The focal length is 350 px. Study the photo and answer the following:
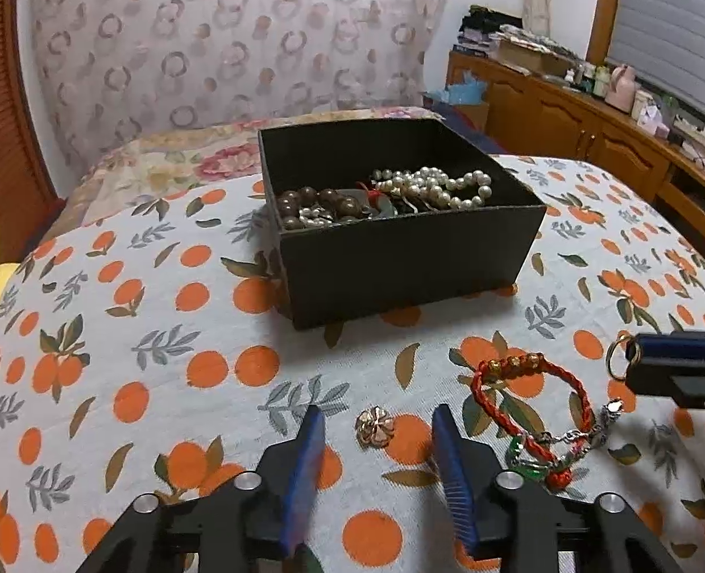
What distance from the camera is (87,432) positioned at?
0.120m

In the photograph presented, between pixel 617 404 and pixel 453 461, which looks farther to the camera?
pixel 617 404

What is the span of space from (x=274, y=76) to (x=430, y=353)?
2007mm

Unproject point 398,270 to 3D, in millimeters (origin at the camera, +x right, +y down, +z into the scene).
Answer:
(20, -7, 155)

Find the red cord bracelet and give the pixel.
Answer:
(531, 395)

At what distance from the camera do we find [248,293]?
0.182 m

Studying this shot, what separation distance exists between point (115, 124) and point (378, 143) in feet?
6.584

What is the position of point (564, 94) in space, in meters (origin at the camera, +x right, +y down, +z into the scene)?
(0.921, -0.906, 1.196)

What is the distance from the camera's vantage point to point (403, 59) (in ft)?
5.855

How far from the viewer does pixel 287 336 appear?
163 mm

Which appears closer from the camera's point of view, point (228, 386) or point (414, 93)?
point (228, 386)

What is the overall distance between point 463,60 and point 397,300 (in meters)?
2.229

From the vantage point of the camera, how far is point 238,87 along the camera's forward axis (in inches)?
65.00

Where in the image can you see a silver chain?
(594, 436)

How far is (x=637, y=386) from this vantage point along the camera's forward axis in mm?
102

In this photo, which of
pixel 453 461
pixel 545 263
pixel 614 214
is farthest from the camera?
pixel 614 214

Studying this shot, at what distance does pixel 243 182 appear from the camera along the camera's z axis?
0.898 ft

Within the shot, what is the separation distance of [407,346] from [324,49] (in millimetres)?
2039

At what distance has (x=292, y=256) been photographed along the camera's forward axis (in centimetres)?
13.4
